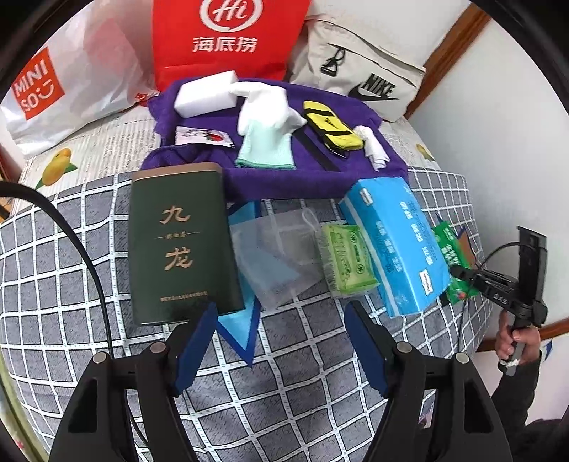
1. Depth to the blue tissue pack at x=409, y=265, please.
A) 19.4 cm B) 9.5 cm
A)
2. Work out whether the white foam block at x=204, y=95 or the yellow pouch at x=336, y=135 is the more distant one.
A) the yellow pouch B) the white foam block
A)
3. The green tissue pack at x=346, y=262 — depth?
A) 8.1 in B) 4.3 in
A)
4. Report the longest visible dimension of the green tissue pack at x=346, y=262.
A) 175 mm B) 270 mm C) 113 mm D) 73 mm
D)
